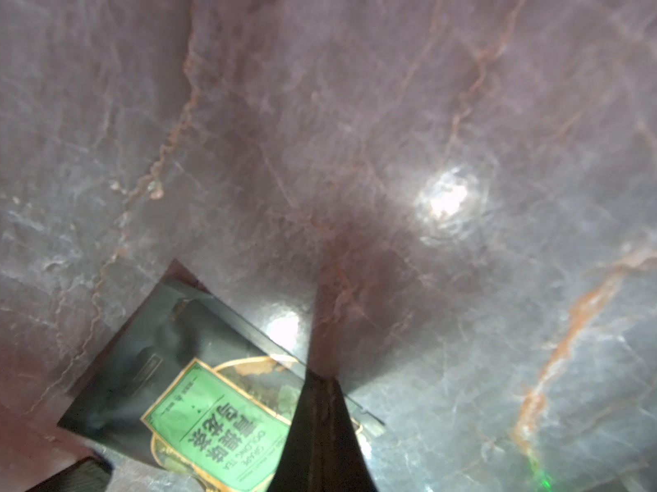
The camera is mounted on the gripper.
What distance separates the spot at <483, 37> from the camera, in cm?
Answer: 5.5 cm.
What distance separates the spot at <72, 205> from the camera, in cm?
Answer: 7.2 cm.
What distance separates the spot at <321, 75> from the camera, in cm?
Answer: 5.8 cm.
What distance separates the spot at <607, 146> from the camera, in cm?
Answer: 6.3 cm.
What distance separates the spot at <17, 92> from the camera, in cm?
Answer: 6.1 cm.
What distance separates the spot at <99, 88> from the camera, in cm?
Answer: 6.0 cm.
